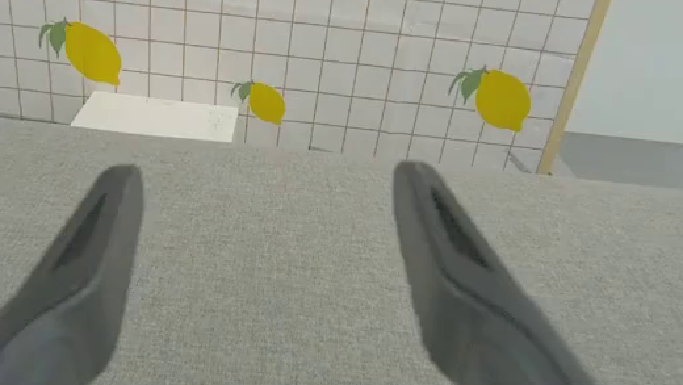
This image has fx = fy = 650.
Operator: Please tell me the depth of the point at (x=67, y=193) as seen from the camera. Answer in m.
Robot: 0.348 meters
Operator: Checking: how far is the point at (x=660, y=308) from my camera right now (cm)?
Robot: 34.0 centimeters
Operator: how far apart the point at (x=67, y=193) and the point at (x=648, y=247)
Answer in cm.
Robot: 32.5 centimeters
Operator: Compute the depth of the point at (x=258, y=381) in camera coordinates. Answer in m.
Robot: 0.257 meters
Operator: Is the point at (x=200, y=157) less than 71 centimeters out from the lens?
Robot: yep
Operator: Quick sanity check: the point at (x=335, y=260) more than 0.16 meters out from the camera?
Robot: yep
